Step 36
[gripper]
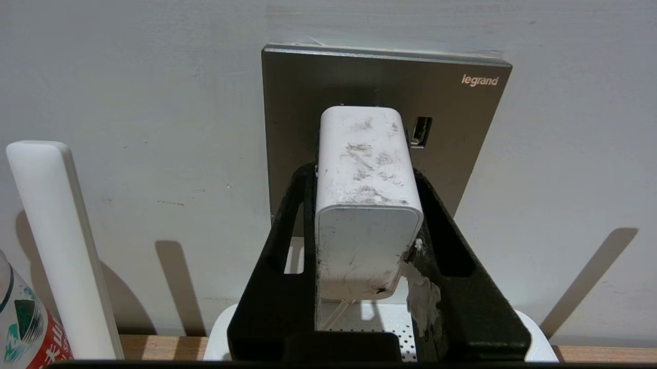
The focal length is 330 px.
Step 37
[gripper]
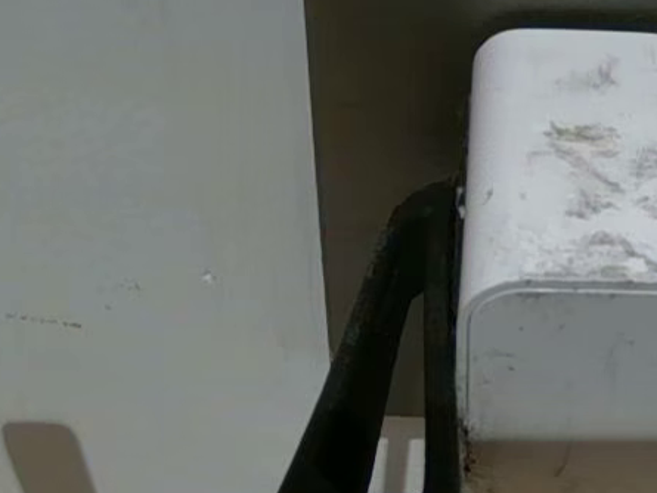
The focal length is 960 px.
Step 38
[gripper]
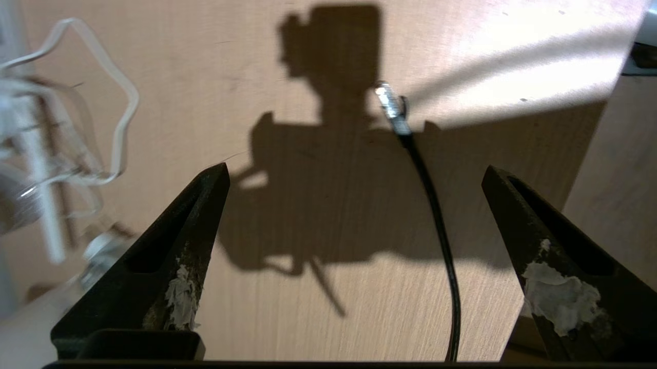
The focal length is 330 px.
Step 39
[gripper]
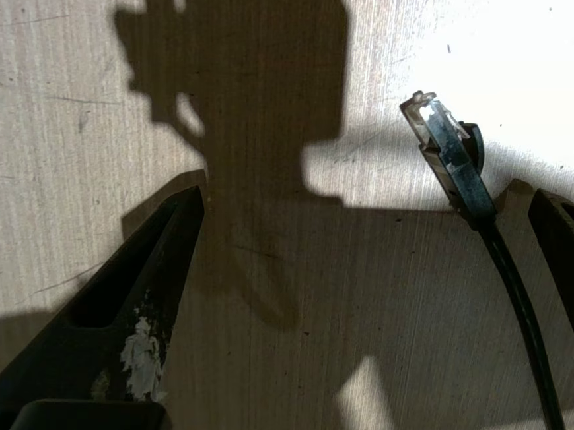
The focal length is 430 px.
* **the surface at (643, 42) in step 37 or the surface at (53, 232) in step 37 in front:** surface at (643, 42) in step 37
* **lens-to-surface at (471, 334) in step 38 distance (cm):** 26.2
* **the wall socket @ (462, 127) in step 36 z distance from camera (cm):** 12.6
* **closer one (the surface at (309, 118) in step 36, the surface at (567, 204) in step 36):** surface at (309, 118) in step 36
